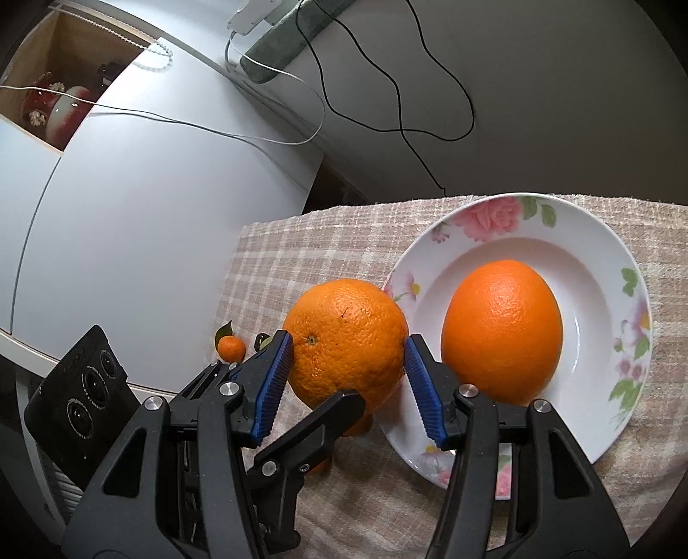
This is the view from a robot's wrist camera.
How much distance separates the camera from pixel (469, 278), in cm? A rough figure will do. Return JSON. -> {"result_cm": 12}
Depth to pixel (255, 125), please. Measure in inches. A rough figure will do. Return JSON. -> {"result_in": 19}
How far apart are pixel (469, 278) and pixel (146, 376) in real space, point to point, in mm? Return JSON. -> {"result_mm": 502}
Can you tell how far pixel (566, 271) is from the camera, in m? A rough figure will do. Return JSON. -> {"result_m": 0.12}
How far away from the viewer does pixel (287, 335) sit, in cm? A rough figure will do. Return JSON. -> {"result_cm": 11}
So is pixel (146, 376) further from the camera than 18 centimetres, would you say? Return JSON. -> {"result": true}
